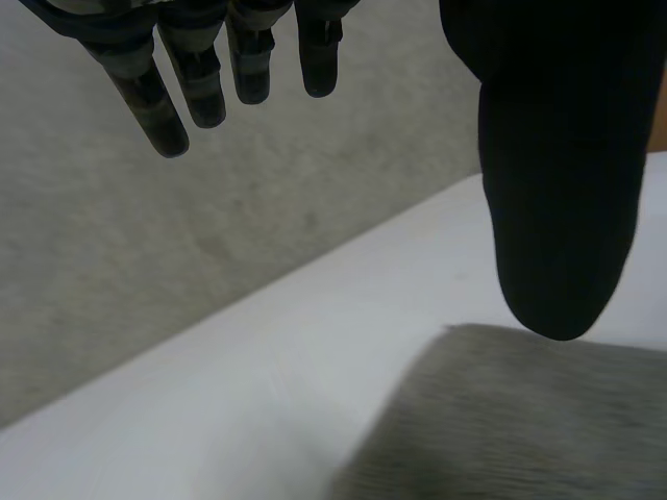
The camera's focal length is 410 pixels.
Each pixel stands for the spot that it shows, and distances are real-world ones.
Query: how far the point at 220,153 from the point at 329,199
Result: Approximately 21.6 cm.
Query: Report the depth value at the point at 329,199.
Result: Approximately 77.4 cm.
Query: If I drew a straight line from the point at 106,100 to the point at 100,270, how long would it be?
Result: Approximately 24.4 cm.
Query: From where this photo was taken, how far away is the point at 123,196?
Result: Approximately 59.8 cm.
